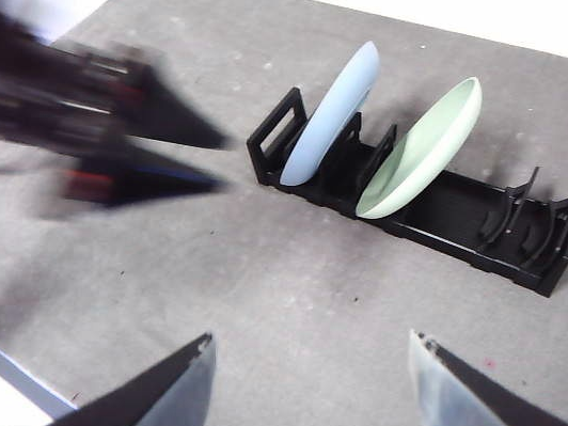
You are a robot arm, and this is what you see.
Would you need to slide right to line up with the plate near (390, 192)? Yes
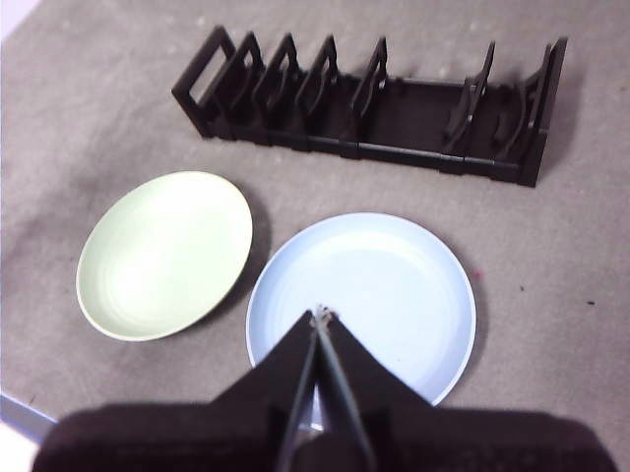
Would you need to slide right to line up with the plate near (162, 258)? No
